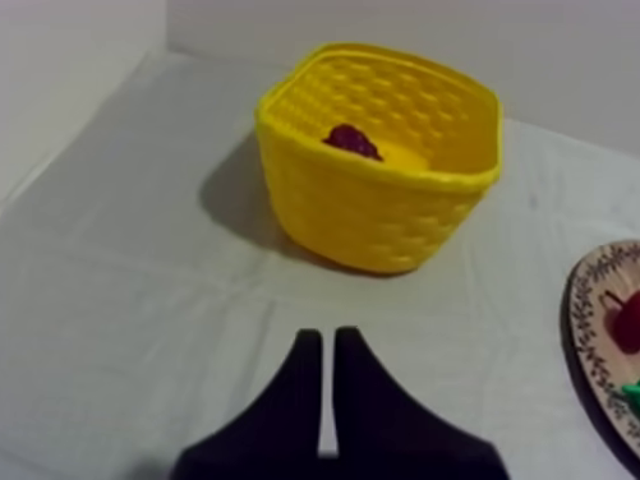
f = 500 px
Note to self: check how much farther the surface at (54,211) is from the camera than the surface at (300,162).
roughly 6.8 cm

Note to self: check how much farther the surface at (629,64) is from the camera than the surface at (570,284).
roughly 14.3 cm

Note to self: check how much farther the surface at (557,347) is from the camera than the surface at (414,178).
roughly 5.1 cm

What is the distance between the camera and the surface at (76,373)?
roughly 30.0 cm

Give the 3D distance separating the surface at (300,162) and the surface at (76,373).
roughly 21.6 cm

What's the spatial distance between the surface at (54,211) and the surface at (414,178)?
roughly 32.1 cm

